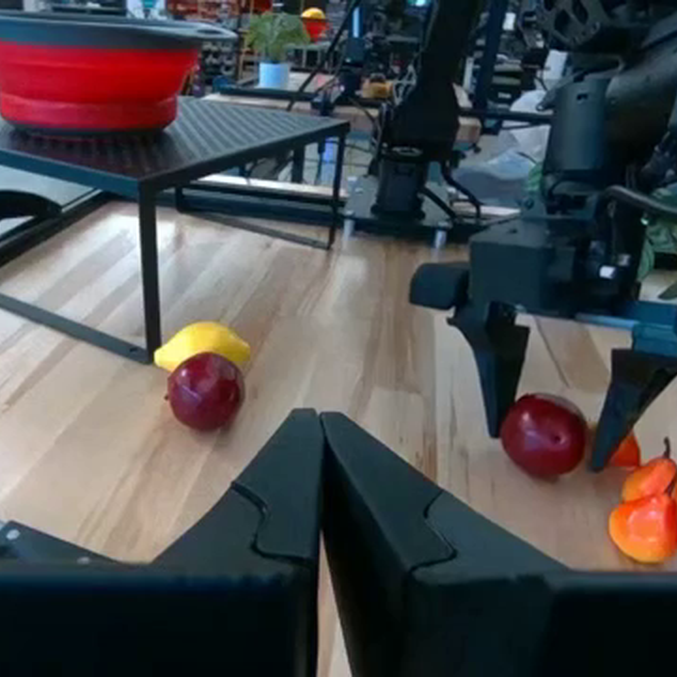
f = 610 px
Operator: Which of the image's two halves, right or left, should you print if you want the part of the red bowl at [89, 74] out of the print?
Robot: right
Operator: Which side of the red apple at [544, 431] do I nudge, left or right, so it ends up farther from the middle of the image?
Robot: left
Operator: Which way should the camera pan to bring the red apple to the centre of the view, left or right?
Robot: right
